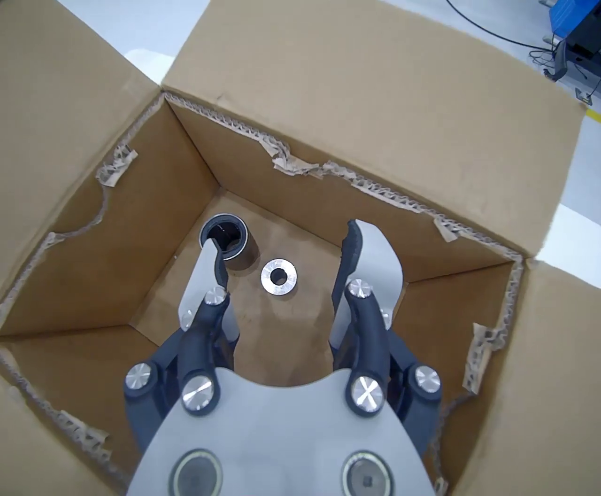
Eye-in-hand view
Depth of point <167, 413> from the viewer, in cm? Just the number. 6.3
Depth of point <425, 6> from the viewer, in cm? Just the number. 47.8
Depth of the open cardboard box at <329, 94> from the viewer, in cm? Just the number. 15.1
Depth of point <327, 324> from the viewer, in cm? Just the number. 26.6
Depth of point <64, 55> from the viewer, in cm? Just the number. 13.9
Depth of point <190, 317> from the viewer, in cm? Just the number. 8.7
